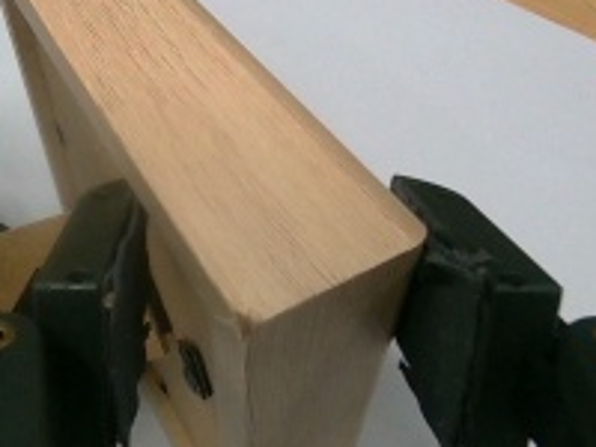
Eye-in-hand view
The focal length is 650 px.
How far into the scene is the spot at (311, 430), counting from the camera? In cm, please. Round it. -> 10 cm.
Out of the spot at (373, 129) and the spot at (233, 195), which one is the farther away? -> The spot at (373, 129).
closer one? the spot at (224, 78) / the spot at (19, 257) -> The spot at (224, 78).
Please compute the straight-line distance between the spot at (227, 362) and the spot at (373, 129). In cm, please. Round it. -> 21 cm.
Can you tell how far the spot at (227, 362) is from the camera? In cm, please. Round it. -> 8 cm.
